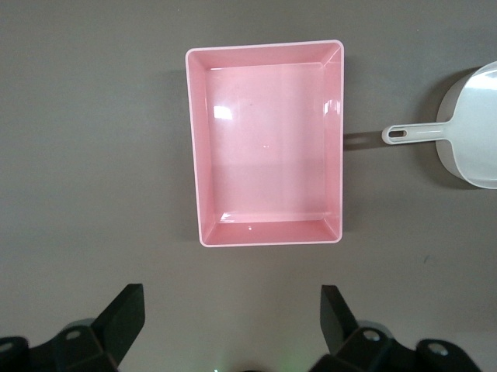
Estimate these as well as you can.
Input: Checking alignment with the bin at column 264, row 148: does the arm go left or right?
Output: Right
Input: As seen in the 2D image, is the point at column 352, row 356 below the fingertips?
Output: Yes
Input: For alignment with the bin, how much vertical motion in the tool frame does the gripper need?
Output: Up: 10 centimeters
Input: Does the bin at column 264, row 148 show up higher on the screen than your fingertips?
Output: Yes
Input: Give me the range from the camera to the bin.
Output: 58 centimeters
